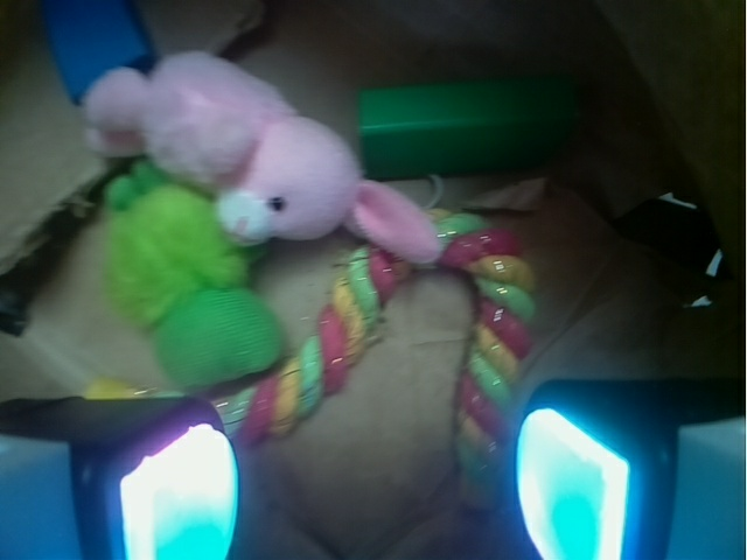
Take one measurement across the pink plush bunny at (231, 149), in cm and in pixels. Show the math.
Physical span: about 8.5 cm
Opposite edges: (111, 71), (383, 248)
Apparent span = sqrt((383 - 111)^2 + (248 - 71)^2) = 325 px
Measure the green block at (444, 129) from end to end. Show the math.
Physical span: about 5.8 cm
Opposite edges: (359, 136), (575, 120)
Apparent span = sqrt((575 - 359)^2 + (136 - 120)^2) = 217 px
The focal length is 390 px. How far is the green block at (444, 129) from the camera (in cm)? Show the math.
Distance from the camera = focal length * physical span / apparent span = 390 * 5.8 / 217 = 10.4 cm
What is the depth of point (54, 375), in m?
0.13
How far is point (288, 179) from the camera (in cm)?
9.4
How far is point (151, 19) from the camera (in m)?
0.12
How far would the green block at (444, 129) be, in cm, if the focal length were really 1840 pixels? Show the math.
Distance from the camera = focal length * physical span / apparent span = 1840 * 5.8 / 217 = 49.2 cm
